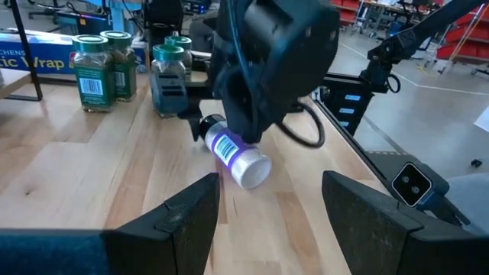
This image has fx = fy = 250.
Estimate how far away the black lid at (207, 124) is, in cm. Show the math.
Physical size: about 3.6 cm
Edge pixels: (199, 132), (219, 114)
Size in pixels = sqrt((219 - 199)^2 + (132 - 114)^2) = 27 px
Depth = focal length * physical size / size in pixels = 250 * 3.6 / 27 = 33.3 cm
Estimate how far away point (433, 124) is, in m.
2.638
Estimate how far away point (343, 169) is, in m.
0.370
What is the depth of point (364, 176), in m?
0.362
